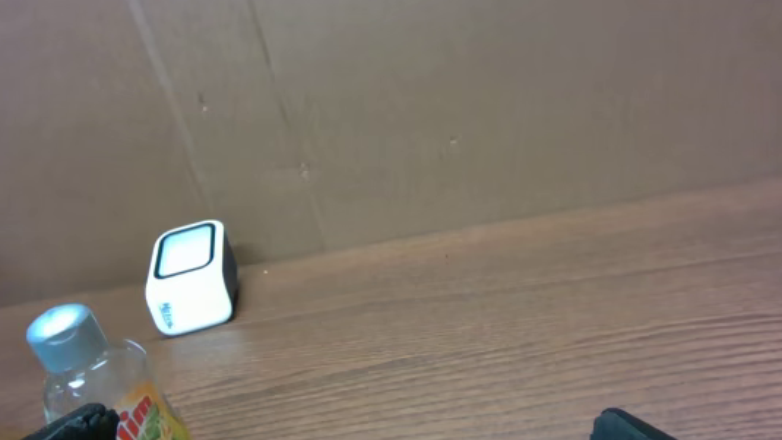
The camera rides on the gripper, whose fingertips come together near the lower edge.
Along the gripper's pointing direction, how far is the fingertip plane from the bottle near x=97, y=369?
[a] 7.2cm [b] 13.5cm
[b]
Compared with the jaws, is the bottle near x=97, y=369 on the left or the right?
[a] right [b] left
[b]
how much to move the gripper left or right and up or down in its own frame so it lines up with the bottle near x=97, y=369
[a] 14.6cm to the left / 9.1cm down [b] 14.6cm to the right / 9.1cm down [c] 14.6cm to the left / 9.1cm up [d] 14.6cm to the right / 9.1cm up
[a]
